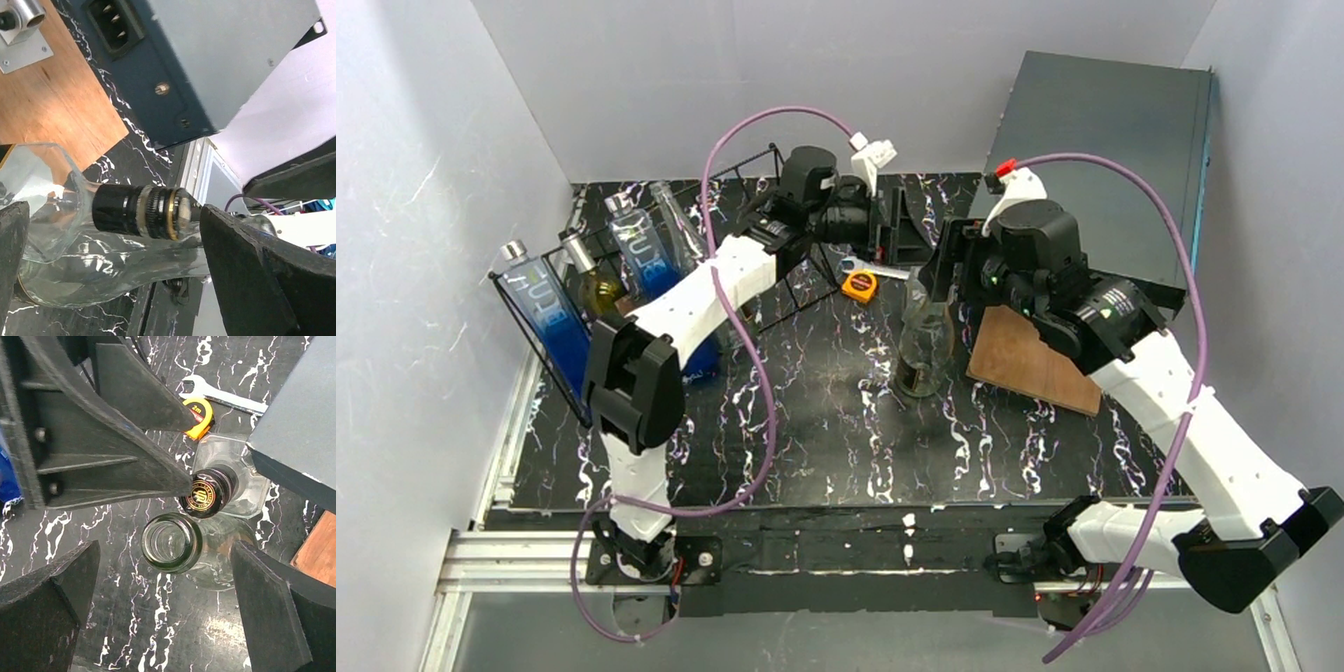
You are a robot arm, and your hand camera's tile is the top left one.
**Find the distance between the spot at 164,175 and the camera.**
24.2 in or so.

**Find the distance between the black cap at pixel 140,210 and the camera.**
6.2 in or so.

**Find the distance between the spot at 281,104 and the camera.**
26.1 in or so.

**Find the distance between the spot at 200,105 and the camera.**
5.6 in or so.

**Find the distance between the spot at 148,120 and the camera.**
6.4 in or so.

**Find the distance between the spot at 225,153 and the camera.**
32.4 in or so.

